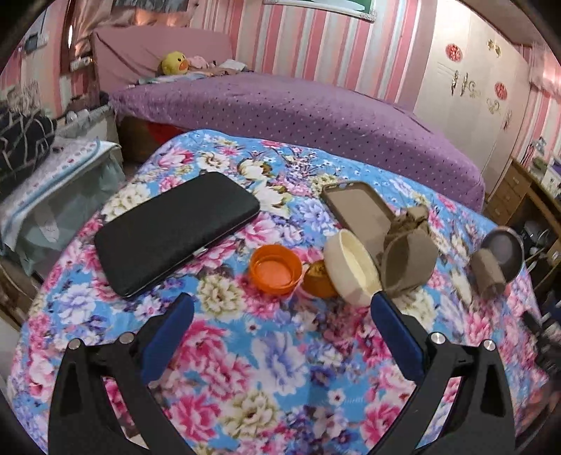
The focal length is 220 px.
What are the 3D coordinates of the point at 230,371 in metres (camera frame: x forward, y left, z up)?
(0.110, 0.031, -0.087)

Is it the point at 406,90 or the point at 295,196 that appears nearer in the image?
the point at 295,196

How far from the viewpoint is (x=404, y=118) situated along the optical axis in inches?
42.81

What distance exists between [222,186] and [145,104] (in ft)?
3.429

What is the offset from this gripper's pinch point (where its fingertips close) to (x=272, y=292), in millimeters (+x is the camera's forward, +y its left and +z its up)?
(20, 6, -10)

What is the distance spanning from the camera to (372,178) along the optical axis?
0.285 m

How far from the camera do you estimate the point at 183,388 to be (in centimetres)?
9.5

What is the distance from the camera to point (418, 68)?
144.4 cm

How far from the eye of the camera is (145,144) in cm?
94.8

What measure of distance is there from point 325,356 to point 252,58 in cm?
303.8

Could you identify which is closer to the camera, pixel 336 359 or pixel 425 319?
pixel 336 359

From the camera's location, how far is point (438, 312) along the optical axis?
15.7 cm

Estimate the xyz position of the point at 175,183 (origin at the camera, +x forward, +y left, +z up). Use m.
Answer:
(0.221, 0.120, 0.053)

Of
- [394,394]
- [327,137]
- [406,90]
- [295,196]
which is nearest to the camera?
[394,394]

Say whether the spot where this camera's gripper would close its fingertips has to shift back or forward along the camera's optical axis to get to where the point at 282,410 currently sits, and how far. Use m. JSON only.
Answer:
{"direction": "back", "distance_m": 0.034}

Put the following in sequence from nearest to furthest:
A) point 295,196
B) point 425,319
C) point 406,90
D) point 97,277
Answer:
point 97,277, point 425,319, point 295,196, point 406,90

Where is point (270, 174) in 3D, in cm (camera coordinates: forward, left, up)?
(25.6, 1.3, 6.7)

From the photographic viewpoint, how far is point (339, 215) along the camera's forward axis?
0.218 meters

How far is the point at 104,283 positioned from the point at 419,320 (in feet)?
0.884

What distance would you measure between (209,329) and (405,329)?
115 millimetres

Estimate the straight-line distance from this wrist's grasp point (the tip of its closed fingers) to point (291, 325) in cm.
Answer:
3.4

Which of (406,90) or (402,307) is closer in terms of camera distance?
(402,307)

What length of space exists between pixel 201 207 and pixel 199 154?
12.3 centimetres

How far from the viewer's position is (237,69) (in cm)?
196.0

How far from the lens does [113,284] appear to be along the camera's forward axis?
4.74 inches

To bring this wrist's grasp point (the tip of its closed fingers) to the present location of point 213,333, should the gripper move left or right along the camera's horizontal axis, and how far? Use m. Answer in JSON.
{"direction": "left", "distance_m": 0.044}

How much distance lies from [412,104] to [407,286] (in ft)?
7.713
